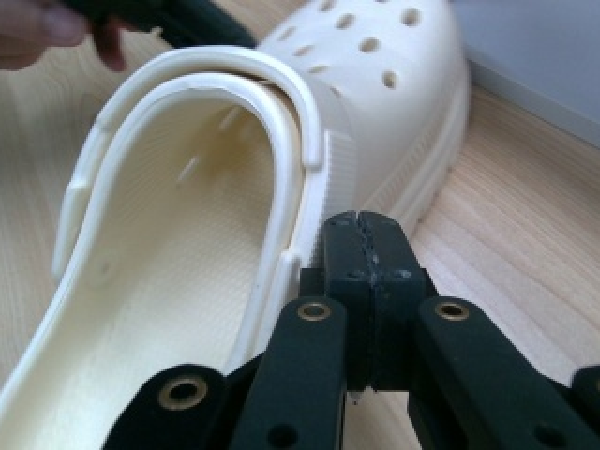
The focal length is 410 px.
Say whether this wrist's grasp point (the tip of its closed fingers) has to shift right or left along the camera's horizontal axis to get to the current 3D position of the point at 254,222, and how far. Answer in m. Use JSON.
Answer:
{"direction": "left", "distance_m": 0.036}

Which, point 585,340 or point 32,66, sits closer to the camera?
point 585,340

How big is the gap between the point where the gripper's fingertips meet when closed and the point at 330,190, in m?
0.02

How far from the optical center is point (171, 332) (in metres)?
0.18

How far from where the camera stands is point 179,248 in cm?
18.9

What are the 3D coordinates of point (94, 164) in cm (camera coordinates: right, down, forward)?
(-7.9, -2.4, 16.3)

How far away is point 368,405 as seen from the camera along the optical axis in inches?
5.81

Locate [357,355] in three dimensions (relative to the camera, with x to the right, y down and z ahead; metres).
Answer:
(0.012, 0.026, 0.081)

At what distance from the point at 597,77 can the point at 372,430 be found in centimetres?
19.0

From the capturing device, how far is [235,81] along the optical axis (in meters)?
0.12

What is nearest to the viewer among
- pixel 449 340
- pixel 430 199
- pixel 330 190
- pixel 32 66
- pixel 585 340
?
pixel 449 340

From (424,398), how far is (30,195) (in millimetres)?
266

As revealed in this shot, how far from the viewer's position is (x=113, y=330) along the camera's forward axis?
0.606ft

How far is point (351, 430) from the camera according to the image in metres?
0.14

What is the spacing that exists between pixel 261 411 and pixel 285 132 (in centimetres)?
7.9

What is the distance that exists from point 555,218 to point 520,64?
0.09m

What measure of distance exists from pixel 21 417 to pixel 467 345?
188mm

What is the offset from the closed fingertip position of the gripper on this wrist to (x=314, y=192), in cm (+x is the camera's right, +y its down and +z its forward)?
(-1.2, -1.5, 0.1)

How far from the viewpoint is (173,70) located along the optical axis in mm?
147

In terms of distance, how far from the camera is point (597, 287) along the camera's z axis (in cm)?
14.7

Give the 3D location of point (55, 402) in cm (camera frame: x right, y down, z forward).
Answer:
(-10.3, 7.5, 17.8)

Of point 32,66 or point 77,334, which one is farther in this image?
point 32,66

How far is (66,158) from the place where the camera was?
265 millimetres

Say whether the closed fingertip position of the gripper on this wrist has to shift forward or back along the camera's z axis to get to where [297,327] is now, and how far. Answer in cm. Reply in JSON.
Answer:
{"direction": "back", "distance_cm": 4.3}

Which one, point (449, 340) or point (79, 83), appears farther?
point (79, 83)

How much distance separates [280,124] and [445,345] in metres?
0.07

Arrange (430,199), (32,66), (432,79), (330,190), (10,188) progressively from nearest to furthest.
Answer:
1. (330,190)
2. (432,79)
3. (430,199)
4. (10,188)
5. (32,66)
